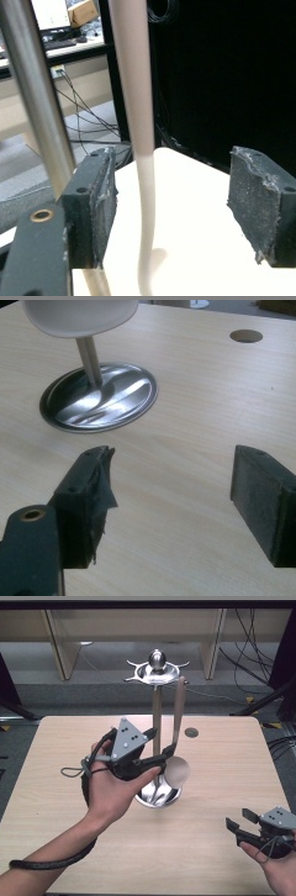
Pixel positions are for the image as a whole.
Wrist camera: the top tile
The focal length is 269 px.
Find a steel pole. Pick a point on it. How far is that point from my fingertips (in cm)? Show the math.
Where the fingertips would meet: at (174, 165), depth ≈ 11.4 cm
Steel pole: at (35, 93), depth ≈ 13.2 cm
Forward = object depth - fingertip depth = 13.2 - 11.4 = 1.8 cm
Right of the fingertips ≈ -6.7 cm
Down from the fingertips ≈ -3.5 cm
Straight-line distance = sqrt(forward^2 + right^2 + down^2) = sqrt(1.8^2 + (-6.7)^2 + (-3.5)^2) = 7.8 cm
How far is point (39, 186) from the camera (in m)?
1.72
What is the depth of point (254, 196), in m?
0.09
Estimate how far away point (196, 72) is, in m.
1.28
